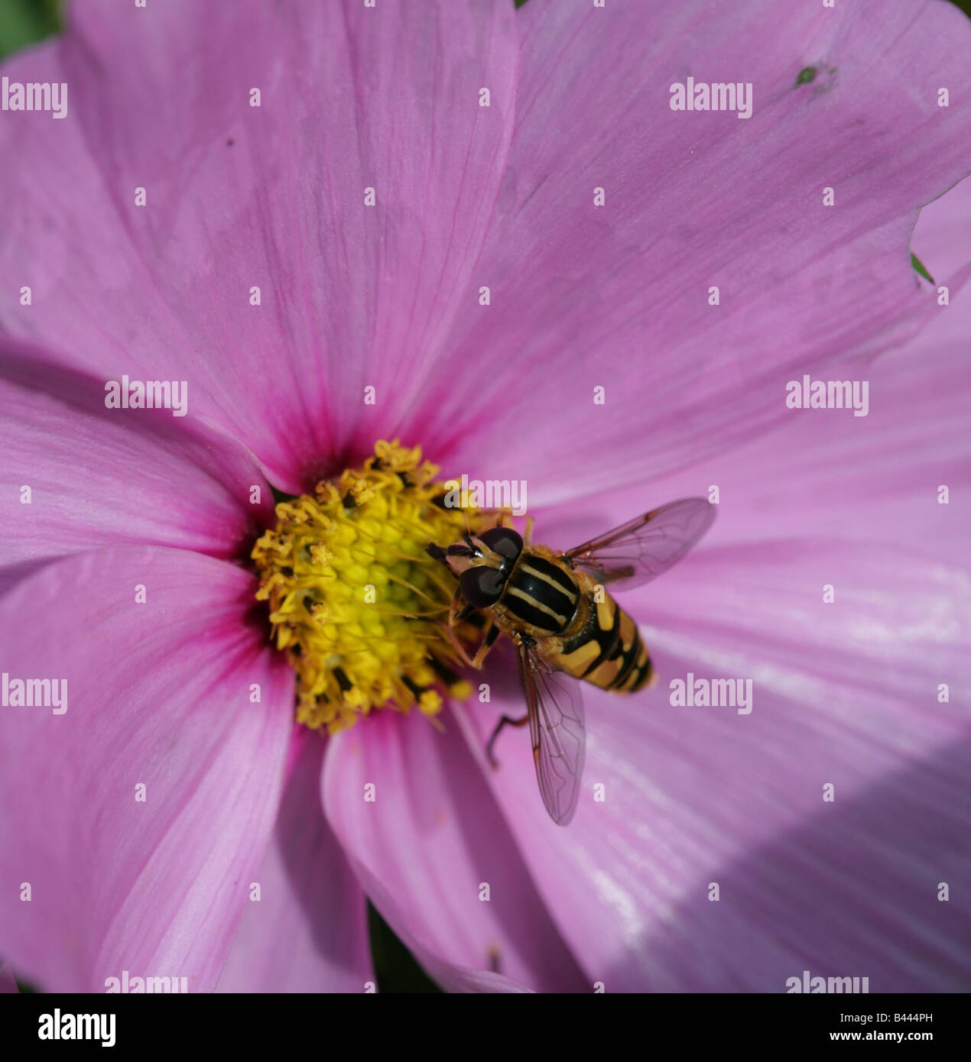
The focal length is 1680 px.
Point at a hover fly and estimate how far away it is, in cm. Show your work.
Pixel: (564, 623)
Endpoints: (494, 762), (651, 511)
Apparent size = √((651 − 494)² + (762 − 511)²) = 296 px
True size ≈ 1.4 cm
Depth = focal length × true size / apparent size = 1680 × 1.4 / 296 = 7.9 cm
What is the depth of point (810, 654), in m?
0.084
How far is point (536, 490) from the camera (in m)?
0.082
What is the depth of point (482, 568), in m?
0.077
